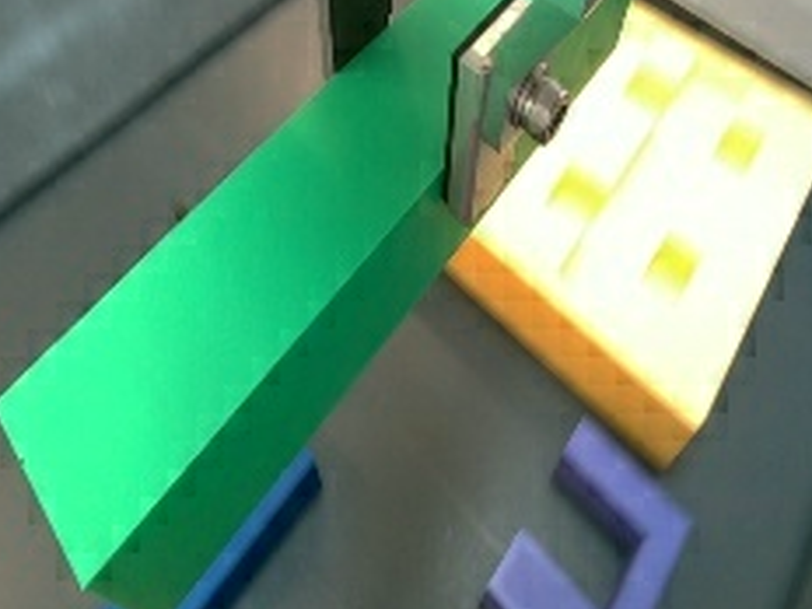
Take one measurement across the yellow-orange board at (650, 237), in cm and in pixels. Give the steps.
Real size ≈ 24.0 cm
Edges: (557, 369), (766, 76)
Size in pixels = √((766 - 557)² + (369 - 76)²) = 360 px
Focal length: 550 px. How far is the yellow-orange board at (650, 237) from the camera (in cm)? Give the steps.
Depth = focal length · real size / size in pixels = 550 · 24.0 / 360 = 36.7 cm
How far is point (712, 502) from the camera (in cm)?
32.4
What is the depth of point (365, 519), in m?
0.328
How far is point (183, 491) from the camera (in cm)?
11.4
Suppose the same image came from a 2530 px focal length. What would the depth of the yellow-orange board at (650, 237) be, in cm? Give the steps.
Depth = focal length · real size / size in pixels = 2530 · 24.0 / 360 = 168.7 cm
